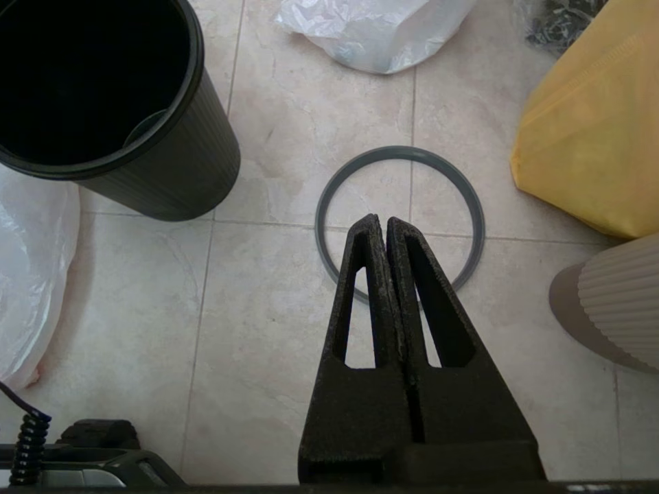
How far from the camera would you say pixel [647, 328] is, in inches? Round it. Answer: Pixel [647, 328] sits about 18 in away.
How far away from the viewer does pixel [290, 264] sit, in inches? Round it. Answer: Somewhere near 27 in.
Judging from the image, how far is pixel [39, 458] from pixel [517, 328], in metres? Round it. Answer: 0.59 m
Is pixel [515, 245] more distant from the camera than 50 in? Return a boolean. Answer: false
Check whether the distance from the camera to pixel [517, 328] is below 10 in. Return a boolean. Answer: false
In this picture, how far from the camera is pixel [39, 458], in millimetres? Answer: 393 mm, roughly.
